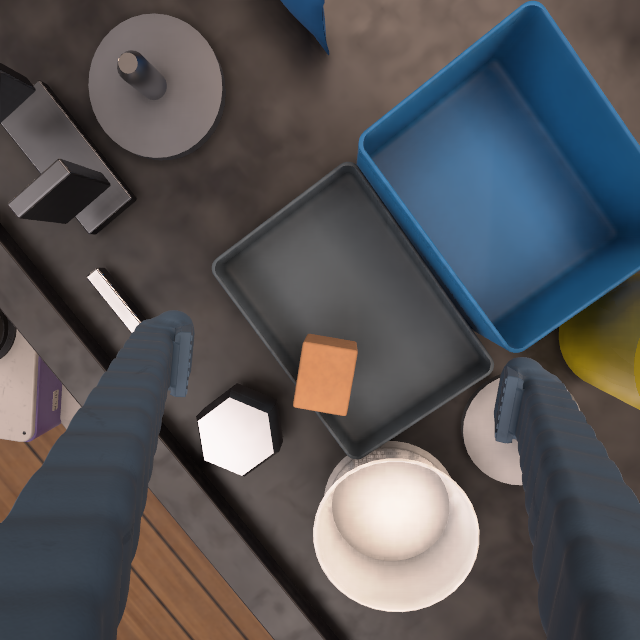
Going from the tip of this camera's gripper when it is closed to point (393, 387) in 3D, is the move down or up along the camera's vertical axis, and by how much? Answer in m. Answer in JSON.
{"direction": "down", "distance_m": 0.027}

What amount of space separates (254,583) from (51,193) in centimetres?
35.9

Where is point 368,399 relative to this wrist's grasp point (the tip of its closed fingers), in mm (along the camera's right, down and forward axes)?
(27, 38, 109)

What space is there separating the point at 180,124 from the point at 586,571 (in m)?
0.389

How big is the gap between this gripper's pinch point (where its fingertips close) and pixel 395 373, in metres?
0.117

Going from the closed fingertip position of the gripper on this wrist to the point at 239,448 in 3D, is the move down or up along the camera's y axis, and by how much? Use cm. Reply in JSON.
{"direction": "down", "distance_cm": 7.5}

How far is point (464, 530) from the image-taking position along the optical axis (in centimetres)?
38.8

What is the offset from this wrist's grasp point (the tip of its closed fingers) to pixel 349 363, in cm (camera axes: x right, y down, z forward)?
(0.6, -0.1, 3.5)

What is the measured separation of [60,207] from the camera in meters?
0.344

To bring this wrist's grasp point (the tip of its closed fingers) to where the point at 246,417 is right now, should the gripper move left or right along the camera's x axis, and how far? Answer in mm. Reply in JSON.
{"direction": "left", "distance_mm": 75}

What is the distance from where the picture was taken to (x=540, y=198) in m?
0.380

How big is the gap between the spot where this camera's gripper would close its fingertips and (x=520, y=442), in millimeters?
113

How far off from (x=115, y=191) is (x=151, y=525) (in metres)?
1.289

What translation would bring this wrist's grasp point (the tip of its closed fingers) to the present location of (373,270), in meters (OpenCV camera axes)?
(0.030, -0.073, 0.094)

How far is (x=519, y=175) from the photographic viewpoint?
1.242 feet

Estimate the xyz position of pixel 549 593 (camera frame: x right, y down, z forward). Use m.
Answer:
(0.056, 0.066, 0.114)

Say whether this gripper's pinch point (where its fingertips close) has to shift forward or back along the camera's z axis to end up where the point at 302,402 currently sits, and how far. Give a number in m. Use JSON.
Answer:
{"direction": "forward", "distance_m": 0.041}

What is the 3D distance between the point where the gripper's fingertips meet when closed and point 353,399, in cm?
11.7

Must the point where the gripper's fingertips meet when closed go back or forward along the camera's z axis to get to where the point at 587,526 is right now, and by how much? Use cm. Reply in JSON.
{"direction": "back", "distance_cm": 19.1}

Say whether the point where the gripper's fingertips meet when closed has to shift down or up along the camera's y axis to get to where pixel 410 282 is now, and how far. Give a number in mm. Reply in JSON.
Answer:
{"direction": "up", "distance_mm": 63}
